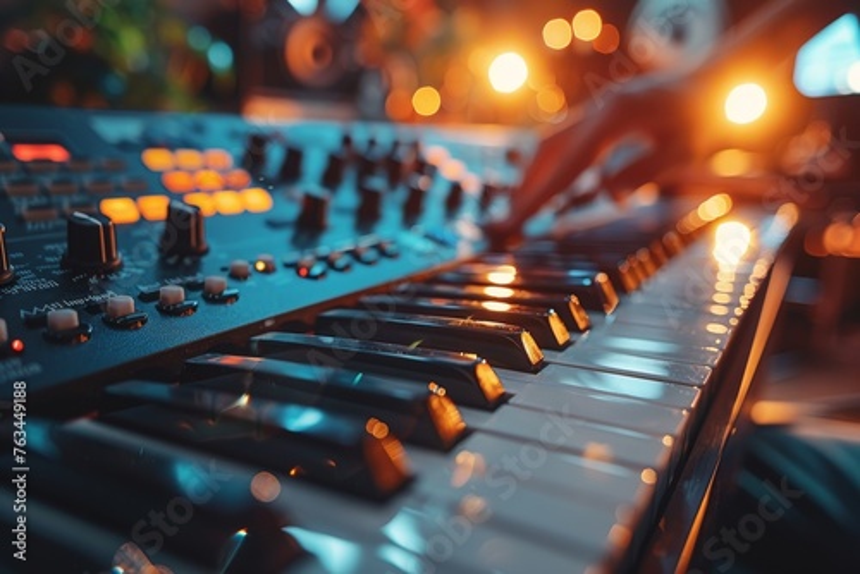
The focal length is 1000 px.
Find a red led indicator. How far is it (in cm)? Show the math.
Position in the image: (40, 153)
Opposite edges: (12, 152), (69, 155)
Size in pixels = √((69 - 12)² + (155 - 152)²) = 57 px
Real size ≈ 1.9 cm
Depth = focal length × real size / size in pixels = 1000 × 1.9 / 57 = 33.3 cm
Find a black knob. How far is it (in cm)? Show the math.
Position in the image: (90, 243)
Opposite edges: (79, 212), (100, 272)
Size in pixels = √((100 - 79)² + (272 - 212)²) = 64 px
Real size ≈ 1.7 cm
Depth = focal length × real size / size in pixels = 1000 × 1.7 / 64 = 26.6 cm
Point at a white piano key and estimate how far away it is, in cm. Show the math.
Position in the image: (606, 384)
Opposite edges: (496, 372), (699, 396)
Size in pixels = √((699 - 496)² + (396 - 372)²) = 204 px
Real size ≈ 5.4 cm
Depth = focal length × real size / size in pixels = 1000 × 5.4 / 204 = 26.5 cm
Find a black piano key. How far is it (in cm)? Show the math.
Position in the image: (282, 447)
Opposite edges: (104, 416), (406, 471)
Size in pixels = √((406 - 104)² + (471 - 416)²) = 307 px
Real size ≈ 6.5 cm
Depth = focal length × real size / size in pixels = 1000 × 6.5 / 307 = 21.2 cm
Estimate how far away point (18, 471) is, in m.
0.22
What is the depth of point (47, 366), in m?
0.23
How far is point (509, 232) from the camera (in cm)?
45.4
